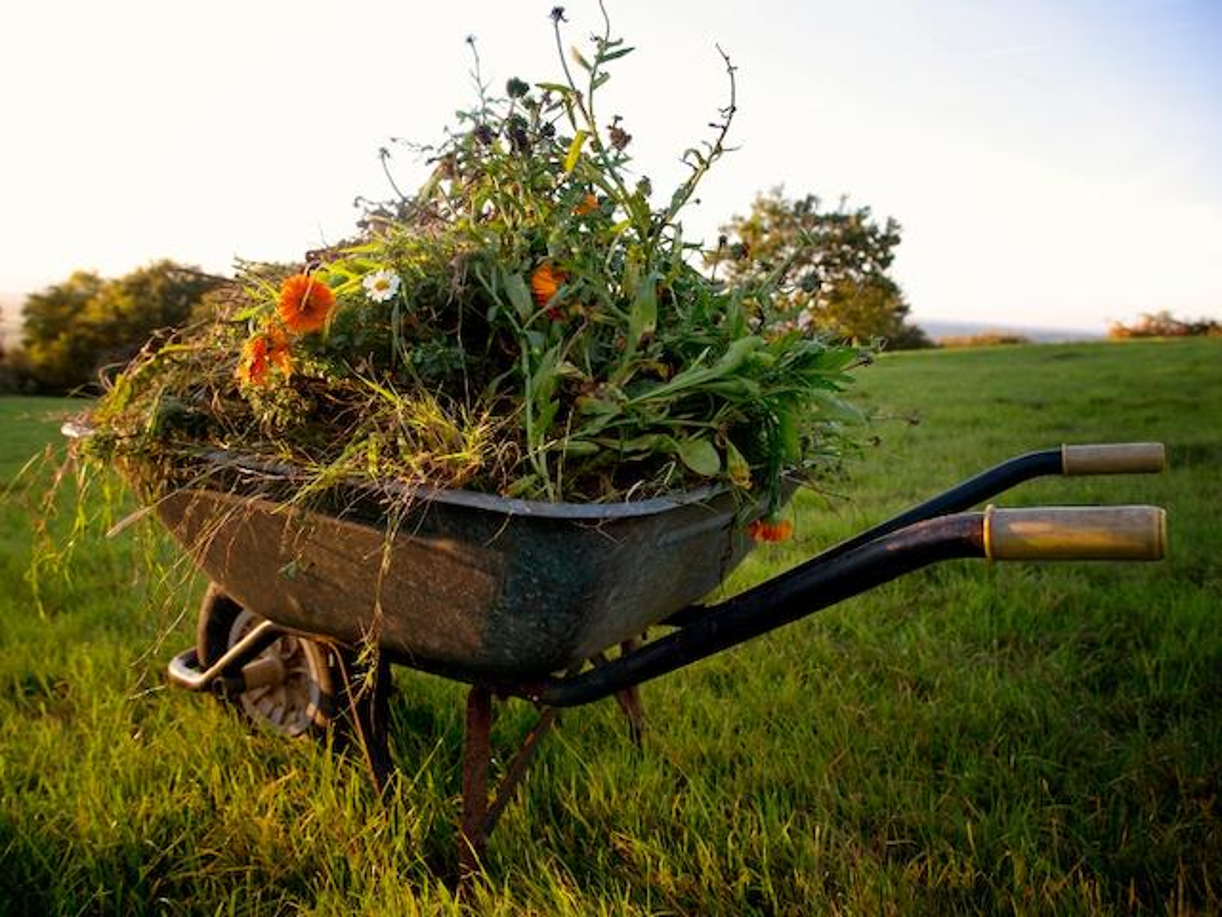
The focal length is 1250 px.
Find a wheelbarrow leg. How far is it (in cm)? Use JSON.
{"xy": [480, 776], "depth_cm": 152.7}
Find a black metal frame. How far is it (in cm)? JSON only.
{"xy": [674, 648], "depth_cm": 136.4}
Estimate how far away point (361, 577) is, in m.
1.41
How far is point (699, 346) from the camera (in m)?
1.43
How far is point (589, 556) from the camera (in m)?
1.26
